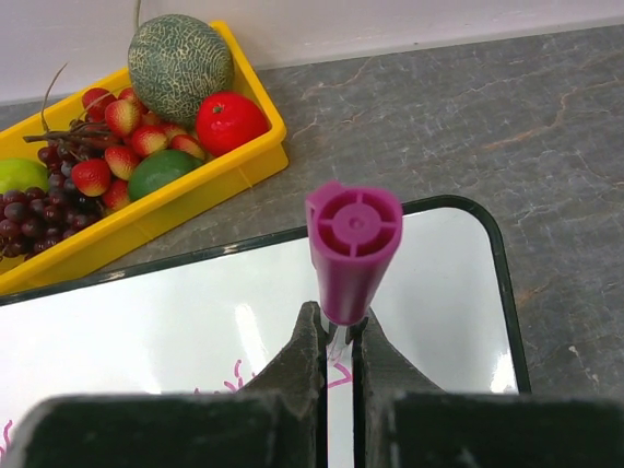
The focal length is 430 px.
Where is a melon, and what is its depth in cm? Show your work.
Position in the image: (180, 60)
Opposite edges: (142, 100), (212, 30)
Span in the image = √((212 − 142)² + (100 − 30)²) = 99 px
Physical span ≈ 11.3 cm
Distance = focal length × physical span / span in the image = 430 × 11.3 / 99 = 49.1 cm
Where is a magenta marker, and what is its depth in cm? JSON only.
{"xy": [353, 223], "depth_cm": 6.3}
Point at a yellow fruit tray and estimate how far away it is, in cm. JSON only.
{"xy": [125, 230], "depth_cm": 44.5}
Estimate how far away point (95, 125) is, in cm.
47.8
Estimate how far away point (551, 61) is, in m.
0.477
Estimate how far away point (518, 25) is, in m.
0.516
